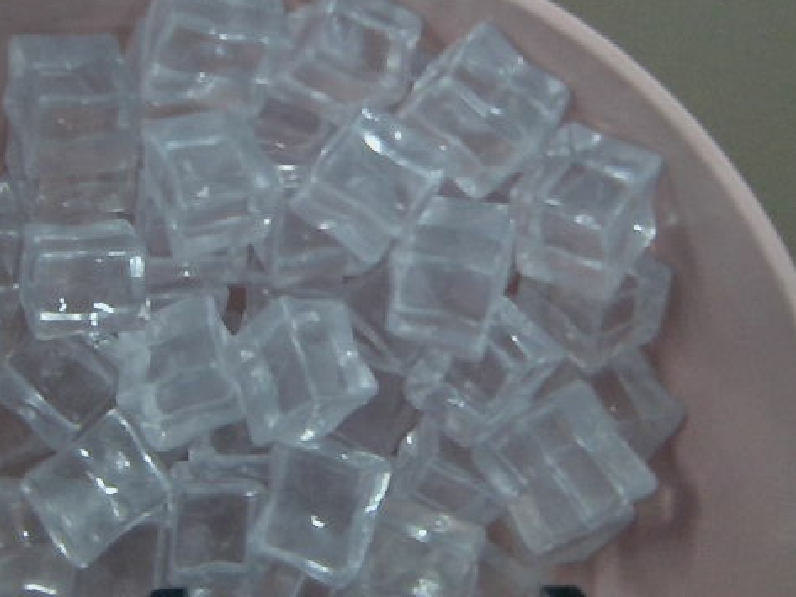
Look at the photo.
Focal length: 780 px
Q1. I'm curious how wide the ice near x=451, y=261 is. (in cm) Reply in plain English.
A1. The real width of the ice near x=451, y=261 is roughly 2.4 centimeters.

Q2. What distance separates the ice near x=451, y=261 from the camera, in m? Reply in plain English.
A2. The camera is separated from the ice near x=451, y=261 by 0.158 meters.

